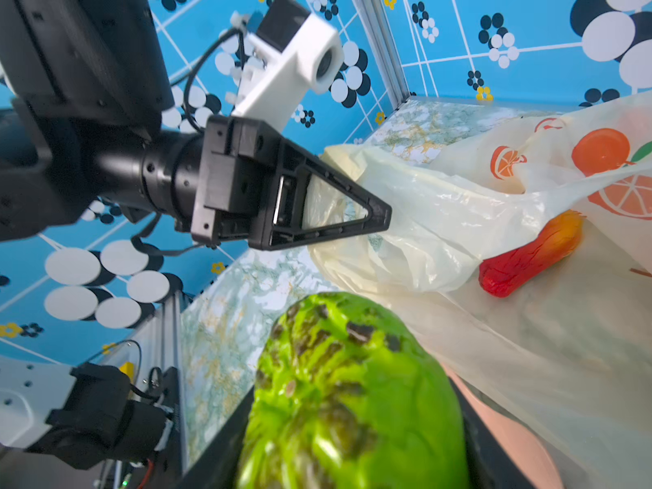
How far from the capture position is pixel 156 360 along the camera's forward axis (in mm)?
556

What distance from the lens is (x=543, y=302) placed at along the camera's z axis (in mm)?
258

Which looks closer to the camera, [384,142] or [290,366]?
[290,366]

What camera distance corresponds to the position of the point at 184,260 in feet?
2.173

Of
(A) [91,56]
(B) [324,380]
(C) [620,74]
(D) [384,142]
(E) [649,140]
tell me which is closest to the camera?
(B) [324,380]

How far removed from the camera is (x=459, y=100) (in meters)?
0.552

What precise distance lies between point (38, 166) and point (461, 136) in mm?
524

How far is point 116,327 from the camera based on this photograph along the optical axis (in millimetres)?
660

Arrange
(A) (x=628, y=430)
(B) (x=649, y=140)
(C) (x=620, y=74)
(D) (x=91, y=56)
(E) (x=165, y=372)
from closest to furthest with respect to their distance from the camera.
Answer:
(D) (x=91, y=56), (A) (x=628, y=430), (B) (x=649, y=140), (C) (x=620, y=74), (E) (x=165, y=372)

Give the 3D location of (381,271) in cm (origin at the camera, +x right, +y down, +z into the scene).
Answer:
(3.9, 1.7, 18.4)

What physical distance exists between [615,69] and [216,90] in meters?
0.646

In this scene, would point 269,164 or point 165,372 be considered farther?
point 165,372

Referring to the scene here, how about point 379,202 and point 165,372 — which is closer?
point 379,202

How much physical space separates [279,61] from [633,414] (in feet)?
1.115

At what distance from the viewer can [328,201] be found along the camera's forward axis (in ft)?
0.586

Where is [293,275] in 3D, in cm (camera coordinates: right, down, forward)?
(-5.3, 5.1, 49.1)

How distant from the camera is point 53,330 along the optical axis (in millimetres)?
610

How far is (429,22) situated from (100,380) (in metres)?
0.765

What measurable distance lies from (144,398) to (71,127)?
0.435m

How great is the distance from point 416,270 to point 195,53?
0.568 m

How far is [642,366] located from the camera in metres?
0.196

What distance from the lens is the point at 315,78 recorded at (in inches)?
7.05

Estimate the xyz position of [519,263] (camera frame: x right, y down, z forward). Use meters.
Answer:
(0.193, 0.017, 0.257)
